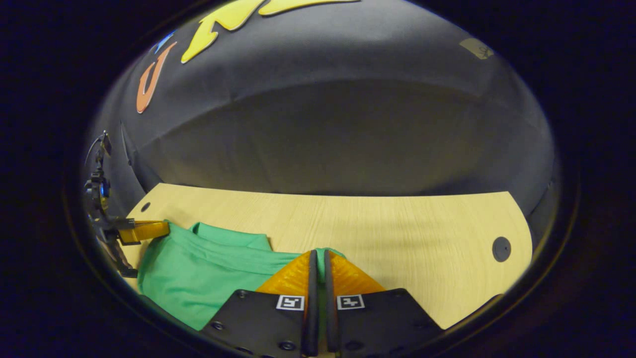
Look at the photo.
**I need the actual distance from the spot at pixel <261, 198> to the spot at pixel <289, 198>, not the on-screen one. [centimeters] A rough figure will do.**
Approximately 5 centimeters.

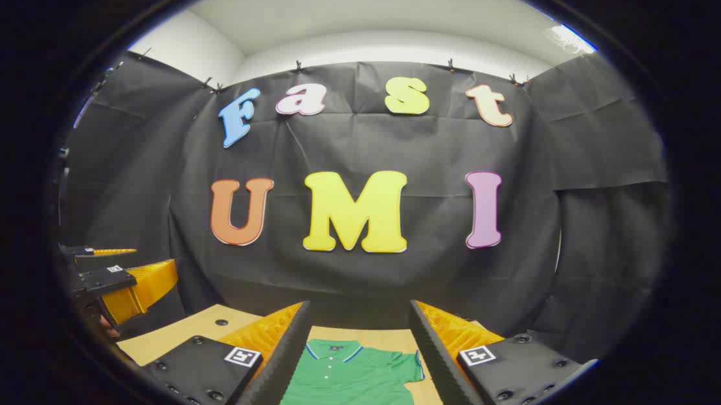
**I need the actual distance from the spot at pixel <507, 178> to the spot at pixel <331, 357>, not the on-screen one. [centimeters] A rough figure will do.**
Approximately 93 centimeters.

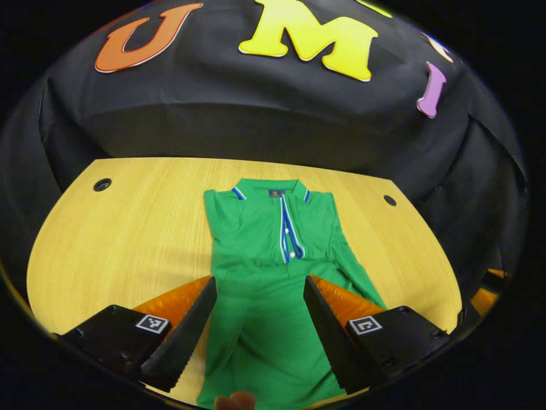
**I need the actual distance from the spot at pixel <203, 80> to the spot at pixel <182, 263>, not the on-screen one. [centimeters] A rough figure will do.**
Approximately 41 centimeters.

